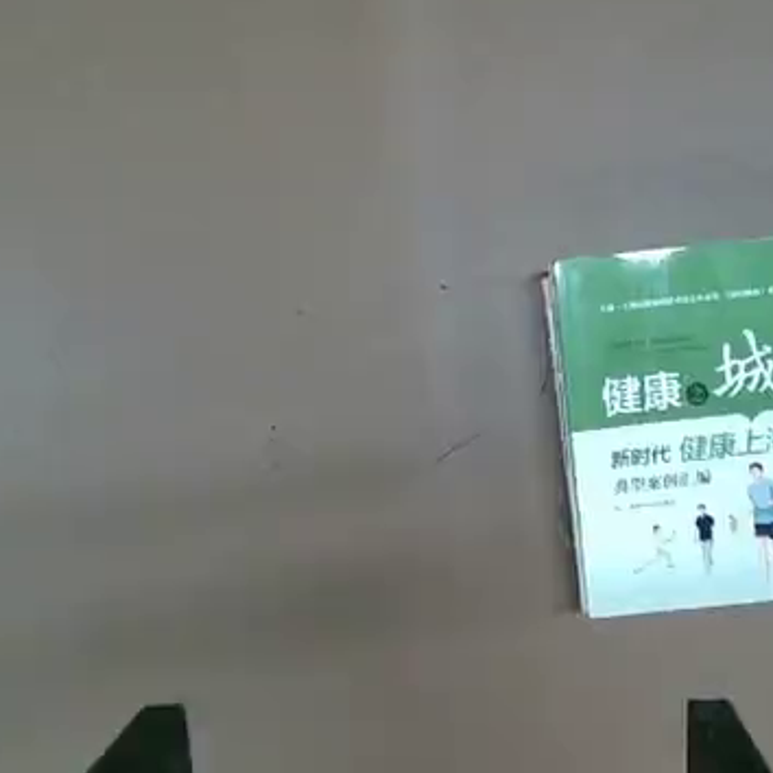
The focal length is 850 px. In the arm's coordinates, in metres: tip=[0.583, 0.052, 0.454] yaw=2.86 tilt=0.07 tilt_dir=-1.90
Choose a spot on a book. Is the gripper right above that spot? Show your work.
Book: at (686, 350)
Spot straight below the gripper: (480, 456)
Error right in the picture ≈ 0.137 m
Error up in the picture ≈ 0.073 m
Picture right, in the arm's axes = (cos(yaw), sin(yaw)) = (cos(2.86), sin(2.86)) = (-0.961, 0.278)
Picture up, in the arm's axes = (-sin(yaw), cos(yaw)) = (-0.278, -0.961)
Move = error right × picture right + error up × picture up = 0.137 × (-0.961, 0.278) + 0.073 × (-0.278, -0.961) = (-0.152, -0.032) m
Goal = tip + move = (0.583, 0.052) + (-0.152, -0.032) = (0.431, 0.020) m
Length of the move = √((-0.152)² + (-0.032)²) = 0.155 m
Lined up (within 0.02 m)? 0.155 ≥ 0.02, so no
